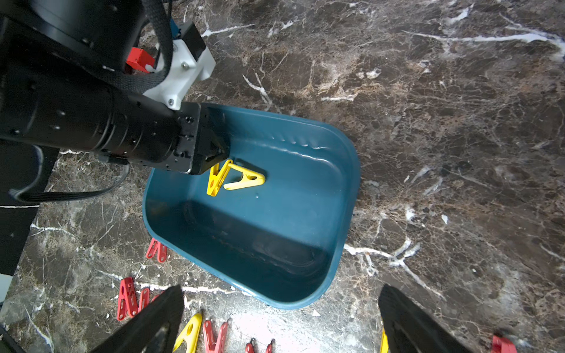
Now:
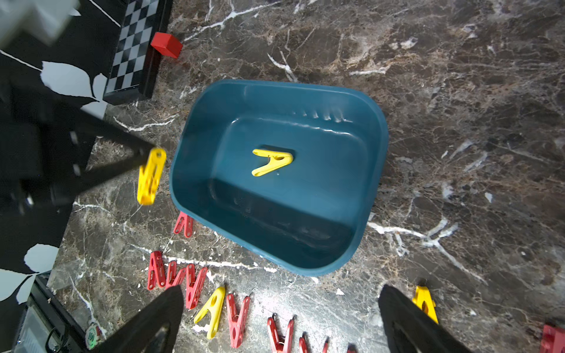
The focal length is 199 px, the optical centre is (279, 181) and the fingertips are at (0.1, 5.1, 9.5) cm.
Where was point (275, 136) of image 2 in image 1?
[251, 155]
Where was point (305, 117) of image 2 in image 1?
[282, 142]
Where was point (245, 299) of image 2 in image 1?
[223, 325]
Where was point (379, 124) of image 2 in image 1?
[350, 157]
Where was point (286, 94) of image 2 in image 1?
[264, 122]
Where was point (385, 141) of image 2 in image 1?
[357, 169]
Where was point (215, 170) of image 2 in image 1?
[192, 190]
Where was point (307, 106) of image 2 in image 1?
[284, 133]
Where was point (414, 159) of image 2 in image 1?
[381, 183]
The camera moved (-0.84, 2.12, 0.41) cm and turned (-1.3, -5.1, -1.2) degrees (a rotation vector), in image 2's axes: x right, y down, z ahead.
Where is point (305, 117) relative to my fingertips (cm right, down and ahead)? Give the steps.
Same point in image 1: (282, 142)
Lens distortion: small, but non-square pixels can throw off triangulation
Depth ≈ 25.6 cm
Right of the camera ≈ 3.3 cm
Down from the camera ≈ -7.6 cm
From the fingertips = (right, down, depth) - fingertips = (3.3, -7.6, 25.6) - (0.1, 5.1, 9.5) = (3.2, -12.7, 16.1) cm
Between the fingers? no
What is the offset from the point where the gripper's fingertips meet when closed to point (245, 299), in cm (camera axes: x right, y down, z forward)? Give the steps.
Same point in image 1: (223, 325)
Lens distortion: small, but non-square pixels can throw off triangulation
Depth ≈ 25.3 cm
Right of the camera ≈ -4.3 cm
Down from the camera ≈ 14.1 cm
From the fingertips = (right, down, depth) - fingertips = (-4.3, 14.1, 25.3) - (0.1, 5.1, 9.5) = (-4.4, 9.0, 15.8) cm
Between the fingers? no
